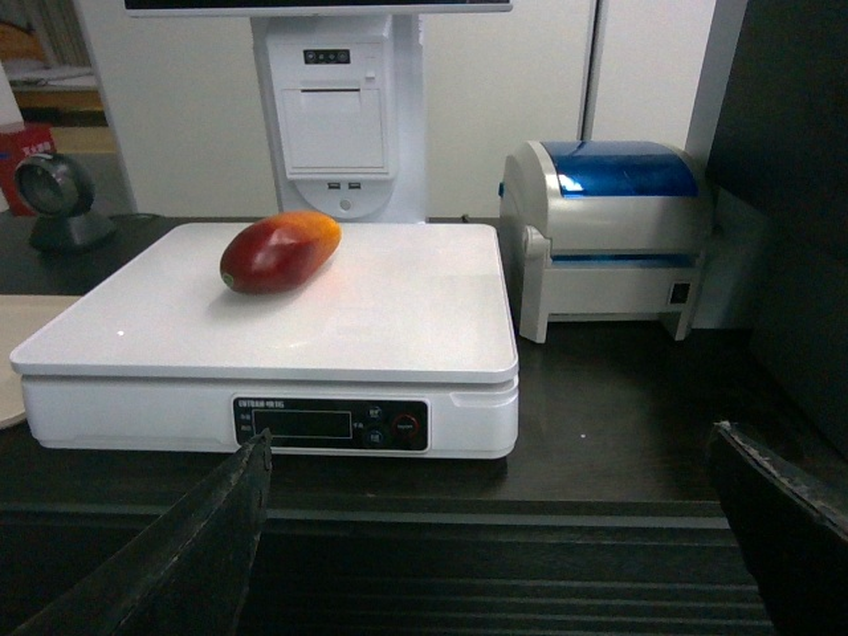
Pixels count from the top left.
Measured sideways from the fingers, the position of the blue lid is 143 mm right.
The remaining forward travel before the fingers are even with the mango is 310 mm.
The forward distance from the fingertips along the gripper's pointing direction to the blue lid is 417 mm.
